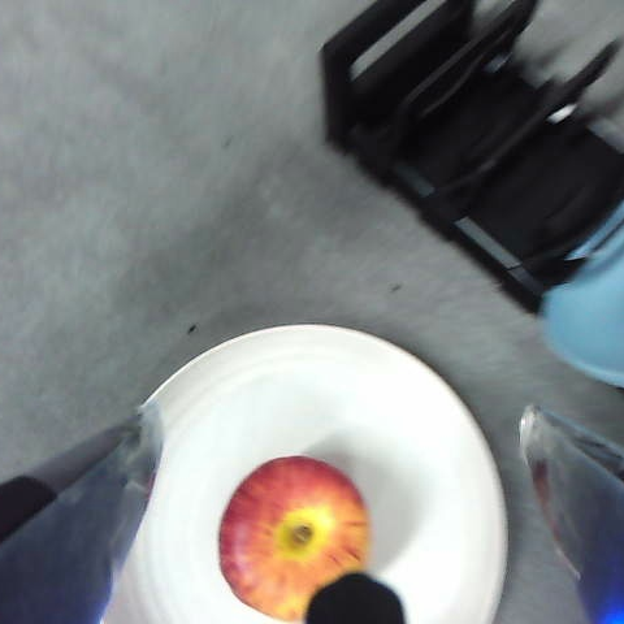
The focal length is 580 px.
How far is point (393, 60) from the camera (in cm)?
31.6
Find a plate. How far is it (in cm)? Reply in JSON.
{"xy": [333, 395], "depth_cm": 31.6}
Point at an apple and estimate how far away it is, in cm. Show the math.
Location: (297, 523)
Endpoints: (228, 583), (352, 485)
Size in the image = sqrt((352 - 228)**2 + (583 - 485)**2) = 158 px
True size ~ 6.4 cm
Depth = focal length * true size / size in the image = 580 * 6.4 / 158 = 23.5 cm
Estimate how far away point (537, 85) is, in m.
0.356
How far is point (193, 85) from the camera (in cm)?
39.4
